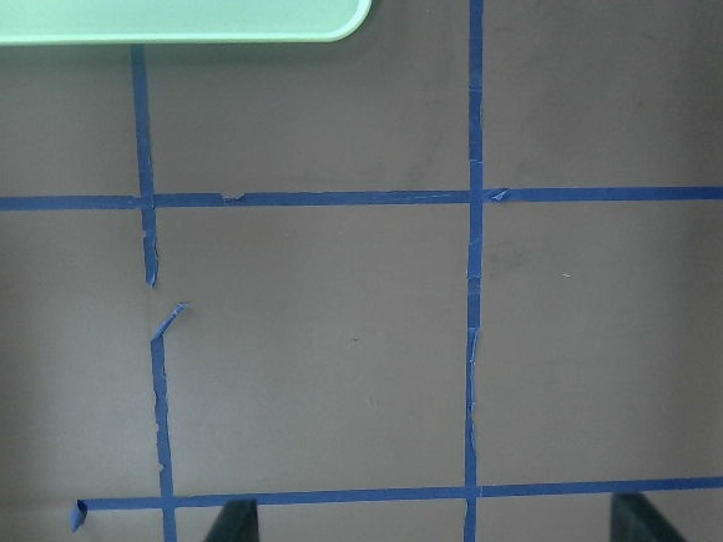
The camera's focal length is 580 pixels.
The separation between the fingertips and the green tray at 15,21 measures 440 mm.
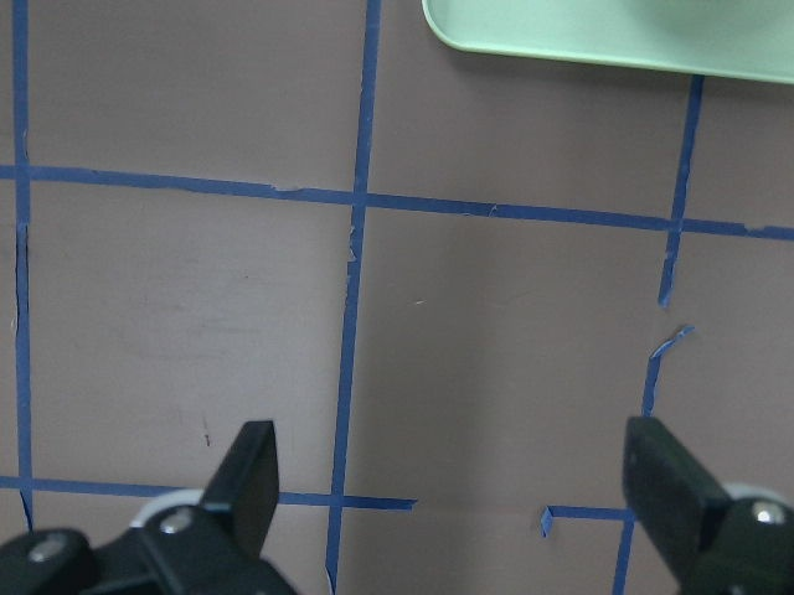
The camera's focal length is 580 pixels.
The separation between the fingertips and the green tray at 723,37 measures 406 mm.
